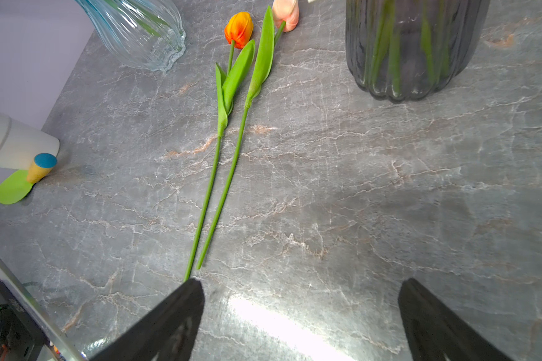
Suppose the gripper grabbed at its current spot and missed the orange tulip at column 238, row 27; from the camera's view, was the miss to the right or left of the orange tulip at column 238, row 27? right
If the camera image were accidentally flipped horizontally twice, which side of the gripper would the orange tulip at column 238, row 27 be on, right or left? left
